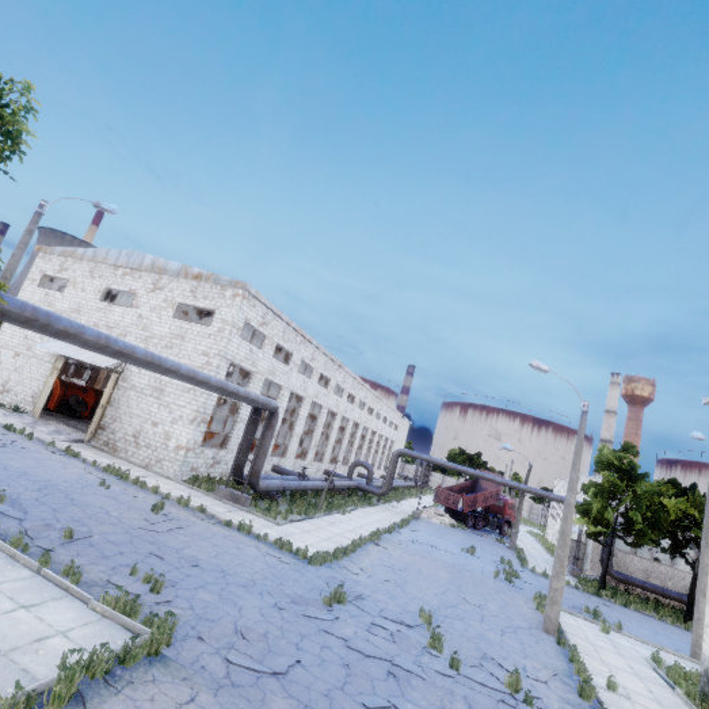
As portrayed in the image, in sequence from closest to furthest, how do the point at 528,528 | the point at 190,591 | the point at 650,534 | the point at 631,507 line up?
the point at 190,591 < the point at 650,534 < the point at 631,507 < the point at 528,528

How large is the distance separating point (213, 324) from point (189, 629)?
1808 centimetres

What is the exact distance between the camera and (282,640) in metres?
9.86

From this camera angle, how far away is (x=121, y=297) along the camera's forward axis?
124 feet

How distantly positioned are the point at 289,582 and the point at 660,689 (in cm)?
1255

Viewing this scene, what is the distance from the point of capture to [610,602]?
28.5m

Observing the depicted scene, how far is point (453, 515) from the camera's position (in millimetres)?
45218

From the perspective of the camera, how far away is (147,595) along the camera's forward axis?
32.1ft

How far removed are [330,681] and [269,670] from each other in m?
1.30

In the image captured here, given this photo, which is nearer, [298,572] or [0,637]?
[0,637]

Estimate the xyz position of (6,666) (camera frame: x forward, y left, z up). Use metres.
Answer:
(6.35, 5.13, -4.56)

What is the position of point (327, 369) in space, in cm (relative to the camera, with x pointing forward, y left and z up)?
(3944, 258, -126)

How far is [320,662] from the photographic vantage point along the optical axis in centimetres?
957

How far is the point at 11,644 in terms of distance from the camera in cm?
682

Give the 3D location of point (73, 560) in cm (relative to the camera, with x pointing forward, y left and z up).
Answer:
(952, 623, -454)

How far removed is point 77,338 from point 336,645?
9.92 metres

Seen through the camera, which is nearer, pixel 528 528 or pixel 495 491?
pixel 495 491

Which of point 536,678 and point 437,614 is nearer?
point 536,678

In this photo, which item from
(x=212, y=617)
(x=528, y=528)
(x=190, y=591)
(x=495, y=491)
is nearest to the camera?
(x=212, y=617)

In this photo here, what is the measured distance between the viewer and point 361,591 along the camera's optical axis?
15.0m

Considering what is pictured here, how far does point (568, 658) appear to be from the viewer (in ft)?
50.2

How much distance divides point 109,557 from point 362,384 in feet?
129

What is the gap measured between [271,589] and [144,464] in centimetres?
1445
